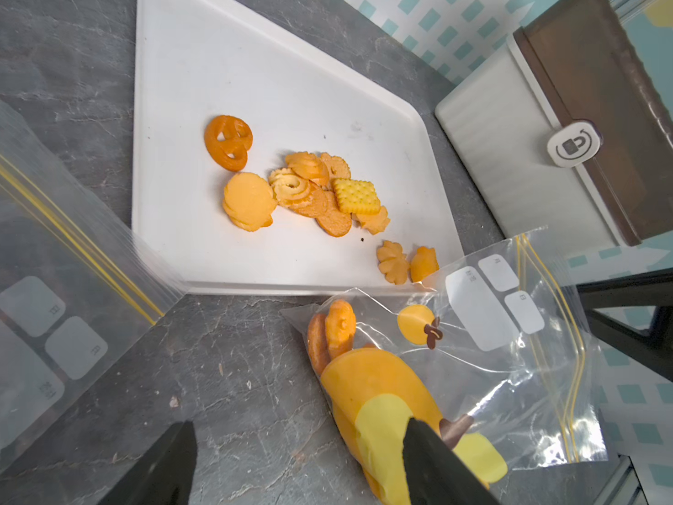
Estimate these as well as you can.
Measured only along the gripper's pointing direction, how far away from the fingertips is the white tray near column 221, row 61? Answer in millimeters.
approximately 254 mm
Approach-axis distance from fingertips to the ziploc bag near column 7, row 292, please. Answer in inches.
approximately 2.4 in
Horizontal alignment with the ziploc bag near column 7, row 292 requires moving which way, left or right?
left
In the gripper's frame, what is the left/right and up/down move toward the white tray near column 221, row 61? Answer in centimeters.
left 6.6 cm, up 11.6 cm
